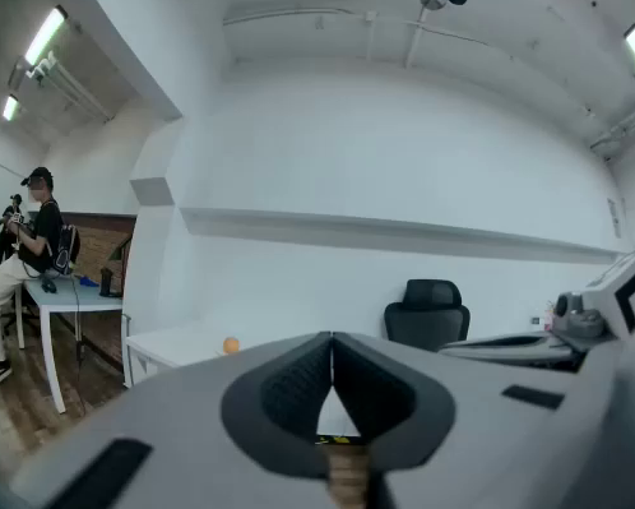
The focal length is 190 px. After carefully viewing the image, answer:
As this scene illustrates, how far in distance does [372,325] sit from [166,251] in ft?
4.620

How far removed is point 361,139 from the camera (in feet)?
3.692

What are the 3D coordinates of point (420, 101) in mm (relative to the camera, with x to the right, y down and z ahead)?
(811, -1233, 1142)

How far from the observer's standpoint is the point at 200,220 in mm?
1328

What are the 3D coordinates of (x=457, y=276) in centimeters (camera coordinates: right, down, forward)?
(93.2, 16.2, 110.3)

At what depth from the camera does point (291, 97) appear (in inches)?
48.64

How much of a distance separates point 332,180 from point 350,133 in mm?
398

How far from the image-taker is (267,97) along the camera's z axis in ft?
4.126

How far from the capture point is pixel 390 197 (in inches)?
41.55

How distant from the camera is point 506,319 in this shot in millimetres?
1011

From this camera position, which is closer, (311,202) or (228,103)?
(311,202)

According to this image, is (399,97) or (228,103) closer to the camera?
(399,97)

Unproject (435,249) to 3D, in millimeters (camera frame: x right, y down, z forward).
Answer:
(783, -24, 1143)

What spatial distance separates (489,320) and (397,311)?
2.456 feet

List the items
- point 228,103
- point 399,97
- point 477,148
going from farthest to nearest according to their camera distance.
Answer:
point 228,103 → point 399,97 → point 477,148

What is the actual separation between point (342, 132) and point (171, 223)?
4.328 feet

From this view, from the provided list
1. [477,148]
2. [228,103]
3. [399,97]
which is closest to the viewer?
[477,148]

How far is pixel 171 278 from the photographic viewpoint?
1174 millimetres

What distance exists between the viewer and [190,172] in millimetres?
1211

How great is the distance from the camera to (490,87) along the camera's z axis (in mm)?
1102

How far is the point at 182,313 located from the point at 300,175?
1262mm

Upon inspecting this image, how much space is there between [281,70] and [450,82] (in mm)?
1623
